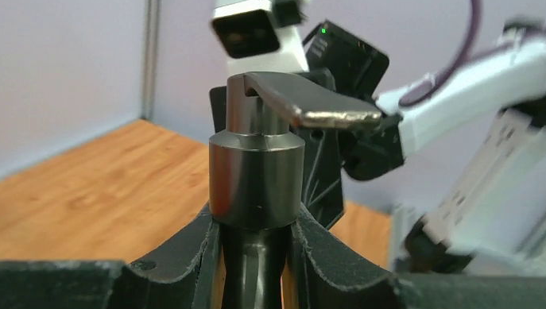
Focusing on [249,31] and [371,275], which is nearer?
[371,275]

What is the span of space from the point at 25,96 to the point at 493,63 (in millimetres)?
751

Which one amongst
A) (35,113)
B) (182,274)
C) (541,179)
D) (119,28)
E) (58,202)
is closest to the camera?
(182,274)

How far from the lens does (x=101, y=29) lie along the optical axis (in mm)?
748

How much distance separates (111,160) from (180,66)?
12.69 inches

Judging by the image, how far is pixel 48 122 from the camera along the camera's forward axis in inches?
27.49

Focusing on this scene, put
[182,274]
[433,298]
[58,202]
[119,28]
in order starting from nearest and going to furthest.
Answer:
[433,298] < [182,274] < [58,202] < [119,28]

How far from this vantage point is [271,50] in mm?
246

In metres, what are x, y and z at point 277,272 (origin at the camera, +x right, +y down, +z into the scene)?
(0.001, 0.036, 0.104)

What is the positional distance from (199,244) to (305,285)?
1.16 inches

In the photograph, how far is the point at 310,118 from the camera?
76mm

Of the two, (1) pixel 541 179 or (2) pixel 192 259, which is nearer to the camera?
(2) pixel 192 259

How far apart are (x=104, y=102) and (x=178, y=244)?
85.5 centimetres

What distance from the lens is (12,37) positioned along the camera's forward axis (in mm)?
573

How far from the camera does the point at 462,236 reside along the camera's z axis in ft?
1.556

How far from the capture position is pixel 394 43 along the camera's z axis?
0.719m

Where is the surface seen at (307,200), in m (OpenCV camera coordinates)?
(0.021, 0.027, 0.205)

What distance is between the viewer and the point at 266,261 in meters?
0.102

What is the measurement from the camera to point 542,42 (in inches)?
14.21

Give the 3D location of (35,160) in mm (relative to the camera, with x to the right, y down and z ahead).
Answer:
(-490, 11, 682)

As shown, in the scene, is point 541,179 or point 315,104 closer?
point 315,104

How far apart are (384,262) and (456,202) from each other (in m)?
0.235

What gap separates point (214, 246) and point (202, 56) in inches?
33.68
